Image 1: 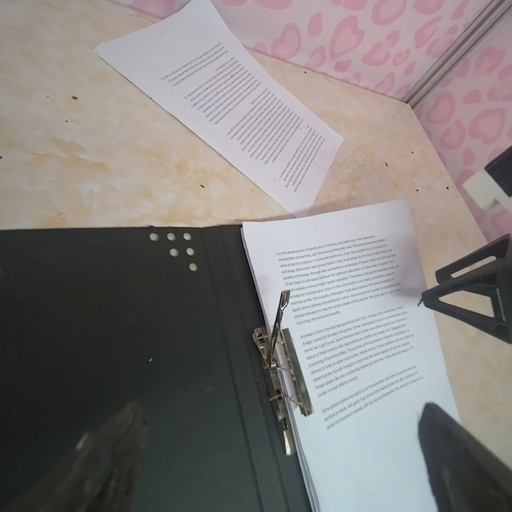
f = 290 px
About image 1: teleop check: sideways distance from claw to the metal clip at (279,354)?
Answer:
2 millimetres right
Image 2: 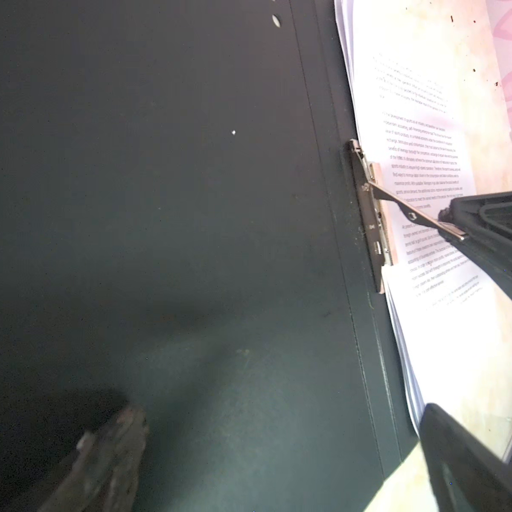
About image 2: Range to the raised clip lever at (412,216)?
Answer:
189 millimetres
